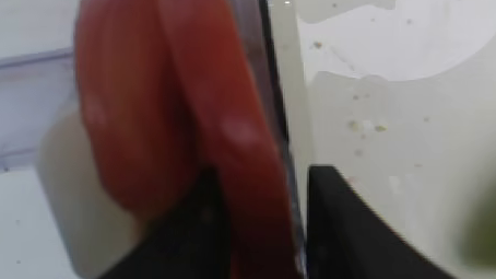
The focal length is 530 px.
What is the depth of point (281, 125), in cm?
16.7
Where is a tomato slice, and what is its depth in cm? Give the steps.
Location: (138, 117)
Edges: (81, 112), (180, 87)
Span in the image = sqrt((180 - 81)^2 + (112 - 87)^2) = 102 px
Real span ≈ 1.8 cm
Depth = focal length * real span / span in the image = 530 * 1.8 / 102 = 9.4 cm
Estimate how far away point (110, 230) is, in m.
0.11
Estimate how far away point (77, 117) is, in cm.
10.3
